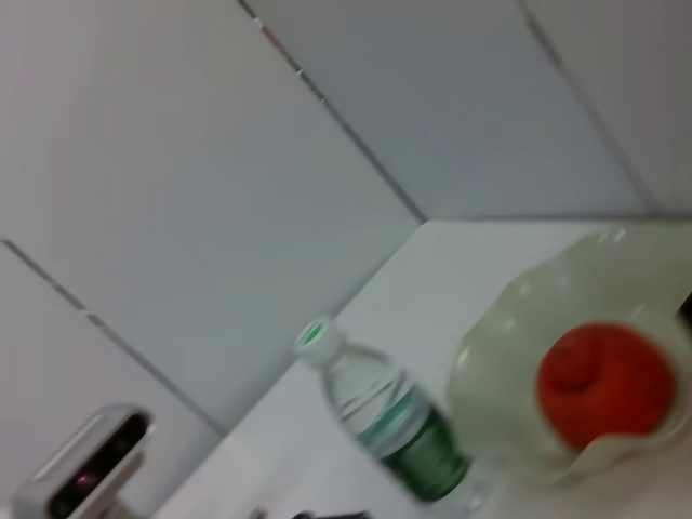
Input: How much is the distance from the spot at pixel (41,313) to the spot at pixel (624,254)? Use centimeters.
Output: 64.0 centimeters.
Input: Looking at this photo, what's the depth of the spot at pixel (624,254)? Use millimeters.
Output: 503 millimeters.
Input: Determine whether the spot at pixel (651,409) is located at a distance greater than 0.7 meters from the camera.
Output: No.
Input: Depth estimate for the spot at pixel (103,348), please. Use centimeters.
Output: 80.9 centimeters.
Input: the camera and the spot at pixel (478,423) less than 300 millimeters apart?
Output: No.
